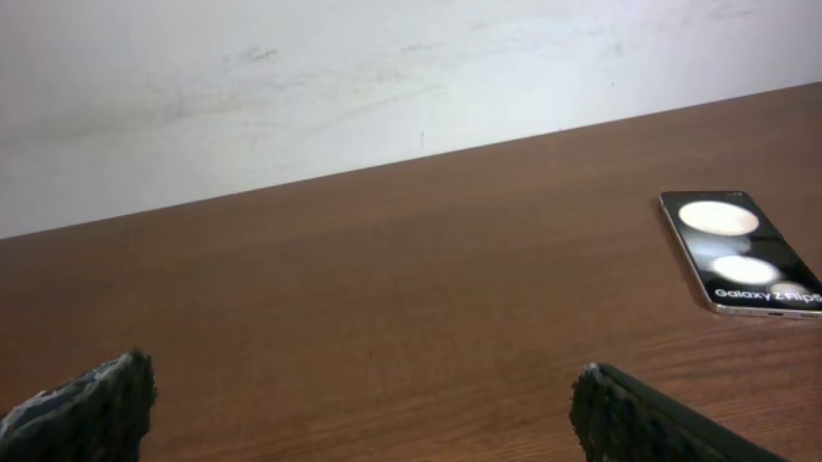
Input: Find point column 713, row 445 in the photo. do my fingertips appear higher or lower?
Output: higher
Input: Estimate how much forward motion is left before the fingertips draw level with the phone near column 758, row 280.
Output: approx. 8.1 inches
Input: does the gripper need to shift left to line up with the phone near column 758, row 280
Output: no
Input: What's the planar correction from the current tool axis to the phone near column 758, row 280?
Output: right by 11.0 inches / down by 4.3 inches
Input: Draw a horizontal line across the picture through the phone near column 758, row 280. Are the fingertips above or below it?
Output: below
